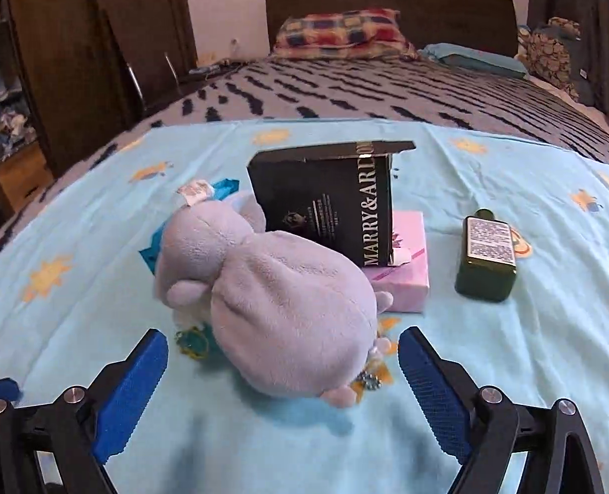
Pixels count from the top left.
1. how far apart the surface at (517, 329) and the surface at (242, 199)
1: 16.3 in
2: 8.2 in
3: 32.4 in
4: 64.5 in
2: 8.2 in
2. Estimate how far from the lens the surface at (267, 95) is.
1: 27.9 in
2: 6.1 in
3: 13.1 in
1: 27.9 in
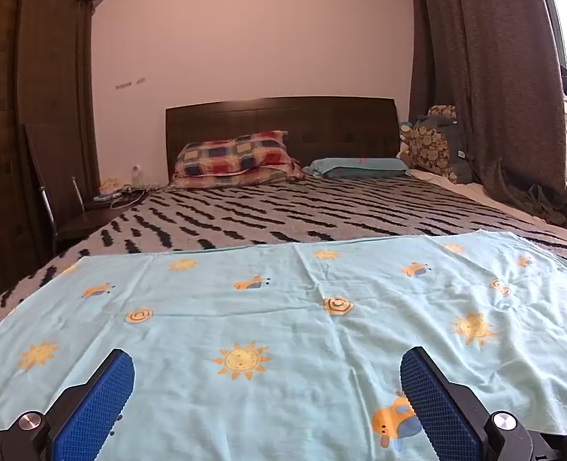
3. how far apart the surface at (166, 152) and the surface at (122, 24)
1: 40.7 in
2: 69.3 in
3: 118.0 in
4: 23.9 in
1: 40.7 in
4. Estimate how far from the lens the surface at (192, 93) is.
1: 167.1 in
2: 76.7 in
2: 76.7 in
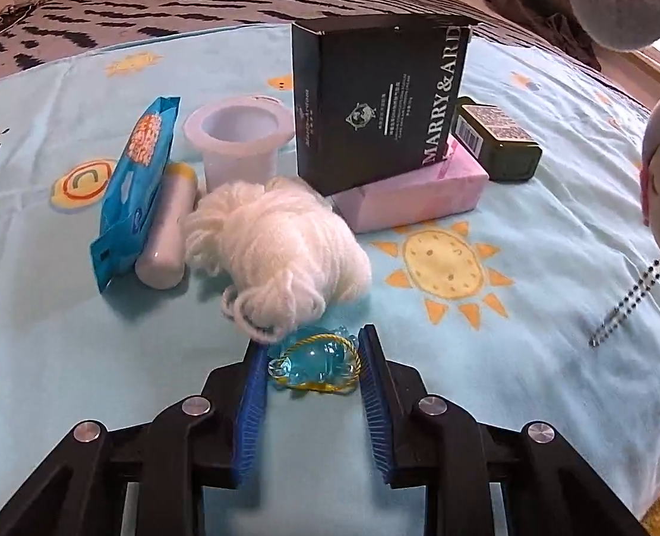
5. how far apart the surface at (387, 102) and the surface at (474, 308)
1: 10.4 in
2: 7.3 in
3: 3.5 in
4: 5.1 in
3: 3.5 in
6. Estimate how far from the lens the surface at (275, 70) is.
1: 11.1 in
2: 18.7 in
1: 11.1 in
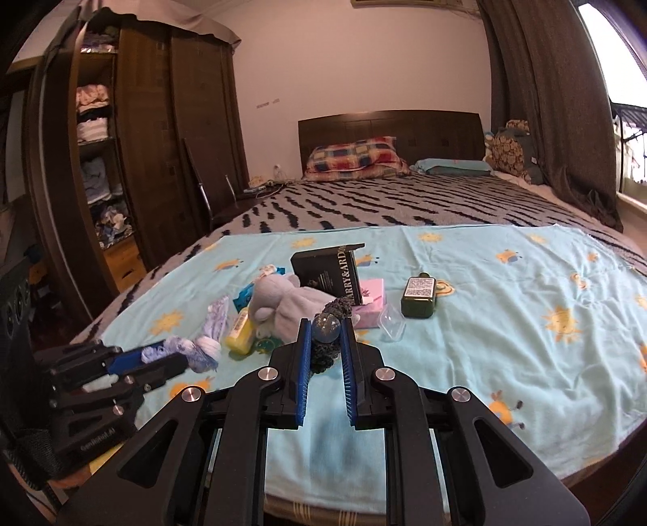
7. how far apart the surface at (240, 94) and the surface at (455, 73)
1: 72.8 in
2: 51.5 in
3: 36.4 in
1: 72.8 in
8. Estimate how far from the lens the surface at (455, 174) is.
1: 15.8 in
2: 8.6 in
3: 28.9 in
4: 53.0 in
4: 53.0 in
